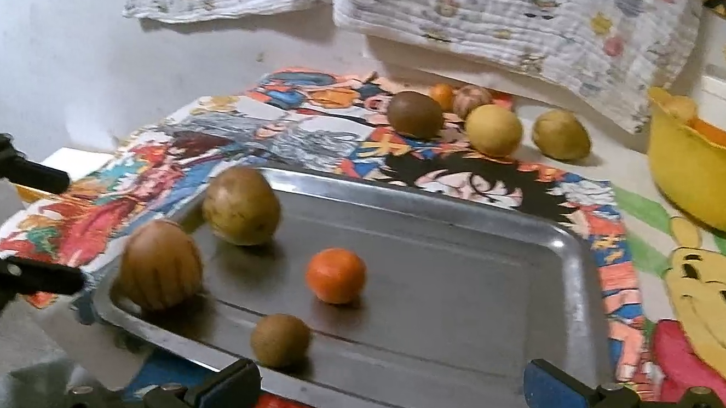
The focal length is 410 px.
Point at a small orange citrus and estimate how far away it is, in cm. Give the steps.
Location: (336, 273)
Opposite edges: (307, 268), (364, 283)
Span in pixels = sqrt((364 - 307)^2 + (283 - 268)^2) = 59 px
Actual span ≈ 3.4 cm
Distance = focal length * actual span / span in pixels = 410 * 3.4 / 59 = 23.6 cm
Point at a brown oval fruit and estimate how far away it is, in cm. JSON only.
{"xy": [413, 113], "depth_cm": 40.9}
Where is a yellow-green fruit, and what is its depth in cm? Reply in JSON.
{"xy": [495, 130], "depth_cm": 38.6}
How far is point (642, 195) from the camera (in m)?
0.387
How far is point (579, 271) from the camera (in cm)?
25.9
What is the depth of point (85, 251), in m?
0.262
